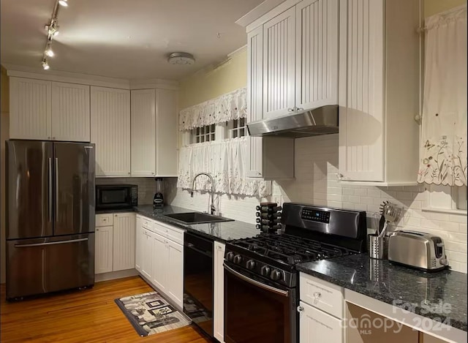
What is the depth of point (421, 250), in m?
1.80
